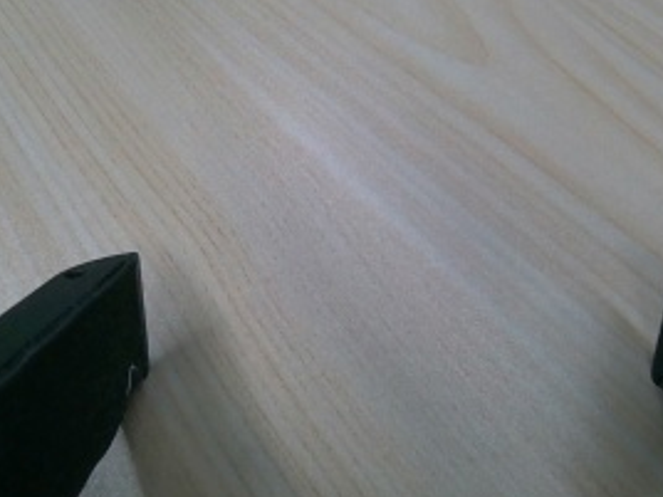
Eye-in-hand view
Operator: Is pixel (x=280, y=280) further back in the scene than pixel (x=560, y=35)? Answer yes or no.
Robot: no
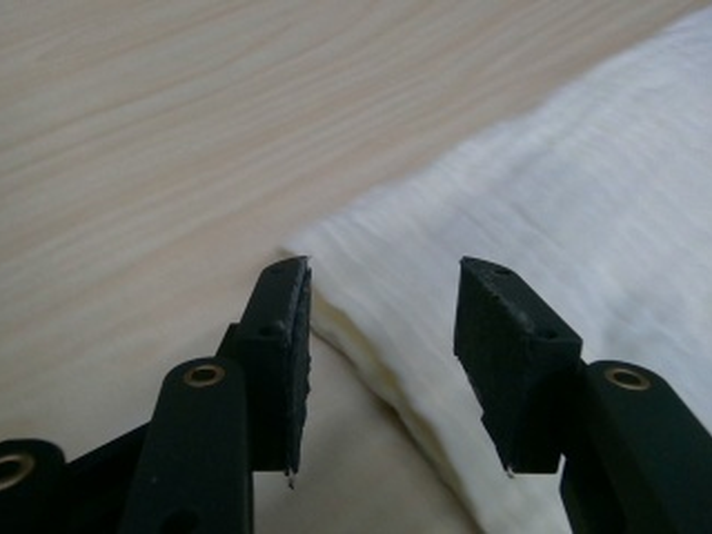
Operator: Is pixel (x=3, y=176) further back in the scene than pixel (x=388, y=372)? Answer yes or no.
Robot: yes
